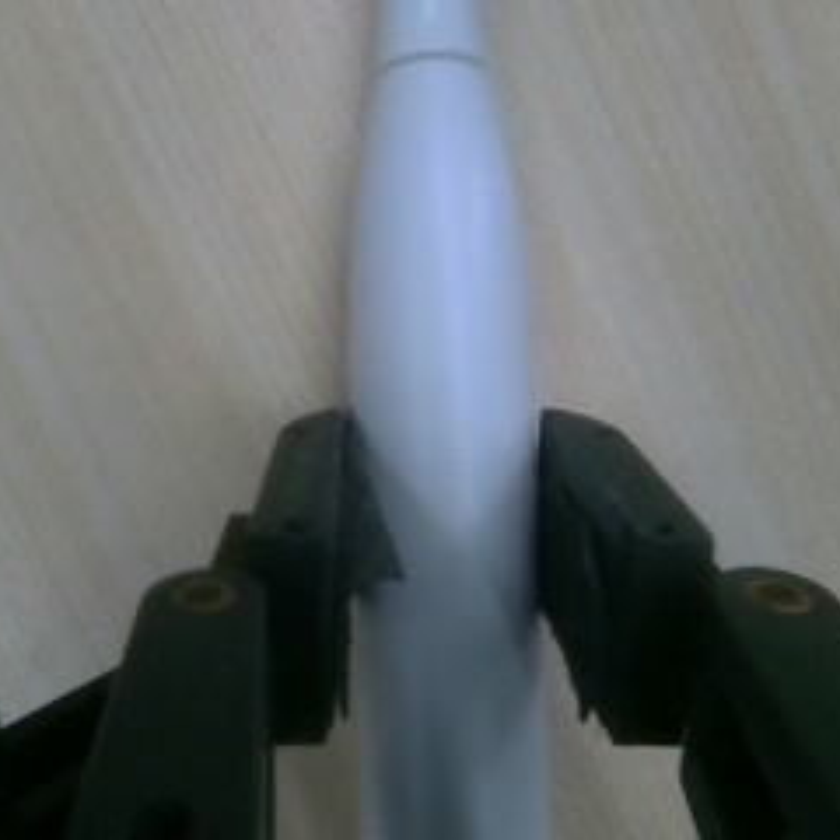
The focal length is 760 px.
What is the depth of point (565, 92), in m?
0.120
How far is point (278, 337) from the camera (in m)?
0.117
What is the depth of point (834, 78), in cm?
12.2
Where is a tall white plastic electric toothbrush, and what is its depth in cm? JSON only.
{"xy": [449, 712], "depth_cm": 8.5}
